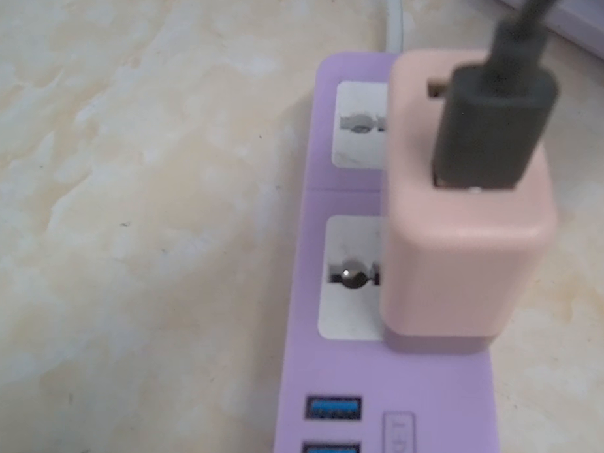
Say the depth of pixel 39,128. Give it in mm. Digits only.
176
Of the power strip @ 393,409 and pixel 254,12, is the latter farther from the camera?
Yep.
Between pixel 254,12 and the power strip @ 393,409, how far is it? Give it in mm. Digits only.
172
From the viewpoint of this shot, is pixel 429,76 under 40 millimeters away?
Nope.
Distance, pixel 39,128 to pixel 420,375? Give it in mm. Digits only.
159
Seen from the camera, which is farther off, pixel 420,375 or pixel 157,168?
pixel 157,168
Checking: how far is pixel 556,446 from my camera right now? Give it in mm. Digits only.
102
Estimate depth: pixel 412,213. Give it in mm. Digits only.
65
